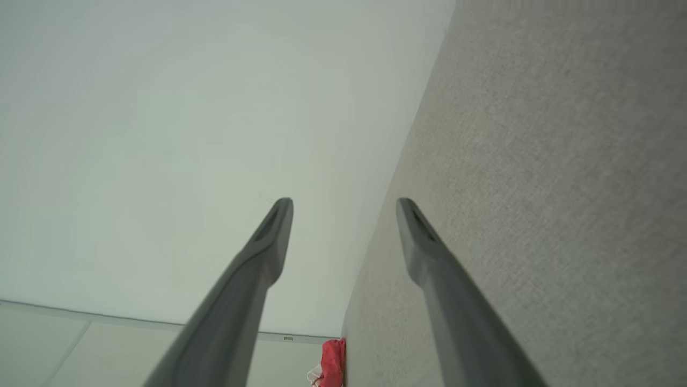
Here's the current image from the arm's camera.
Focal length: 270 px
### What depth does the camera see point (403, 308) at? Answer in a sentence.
Point (403, 308) sits about 31.6 centimetres away.

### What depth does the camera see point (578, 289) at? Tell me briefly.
13.1 centimetres, roughly.

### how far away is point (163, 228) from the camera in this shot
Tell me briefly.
Around 80.1 centimetres.

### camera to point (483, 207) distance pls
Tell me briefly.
Close to 20.7 centimetres.

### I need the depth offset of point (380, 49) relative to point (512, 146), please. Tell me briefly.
33.1 centimetres.

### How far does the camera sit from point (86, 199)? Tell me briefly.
74.1 centimetres from the camera.

